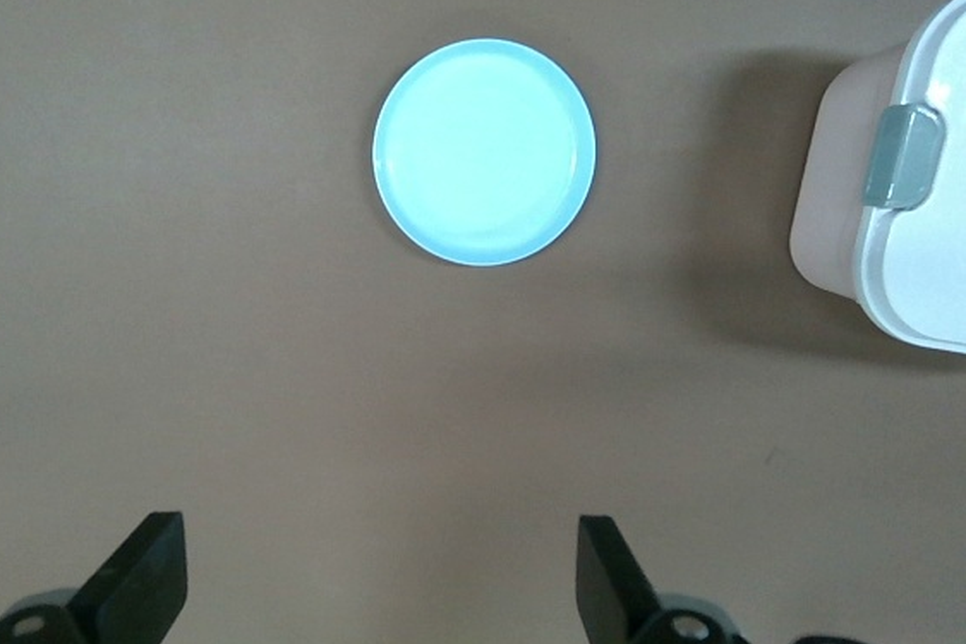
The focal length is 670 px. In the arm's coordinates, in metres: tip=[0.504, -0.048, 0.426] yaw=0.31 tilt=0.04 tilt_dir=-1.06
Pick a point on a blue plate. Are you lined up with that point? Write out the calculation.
Blue plate: pixel (483, 160)
Where the gripper would land: (407, 308)
Error right in the picture ≈ 0.068 m
Error up in the picture ≈ 0.126 m
Picture right, in the arm's axes = (cos(yaw), sin(yaw)) = (cos(0.31), sin(0.31)) = (0.952, 0.305)
Picture up, in the arm's axes = (-sin(yaw), cos(yaw)) = (-0.305, 0.952)
Move = error right · picture right + error up · picture up = 0.068 · (0.952, 0.305) + 0.126 · (-0.305, 0.952) = (0.026, 0.141) m
Goal = tip + move = (0.504, -0.048) + (0.026, 0.141) = (0.530, 0.093) m
Distance to move = √(0.026² + 0.141²) = 0.143 m
Lined up (within 0.02 m)? 0.143 ≥ 0.02, so no
